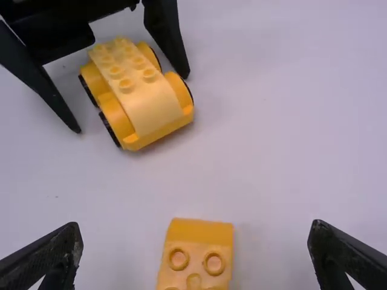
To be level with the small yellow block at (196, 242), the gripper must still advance 0.9 centimeters.
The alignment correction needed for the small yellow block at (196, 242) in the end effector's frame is 0.0 centimeters right and 1.4 centimeters down.
